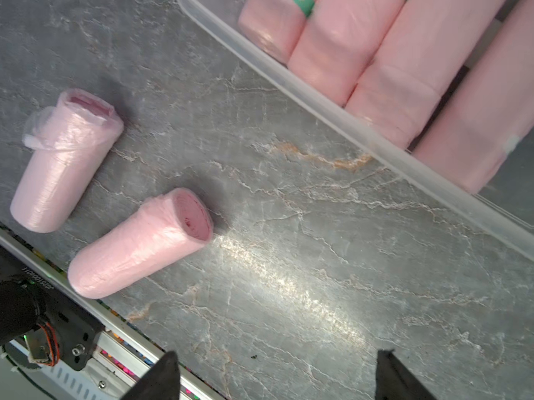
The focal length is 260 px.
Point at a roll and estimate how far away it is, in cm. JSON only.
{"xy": [169, 229], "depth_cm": 20.7}
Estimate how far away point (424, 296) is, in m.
0.22
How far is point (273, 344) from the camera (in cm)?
25.6
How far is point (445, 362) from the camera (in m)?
0.22
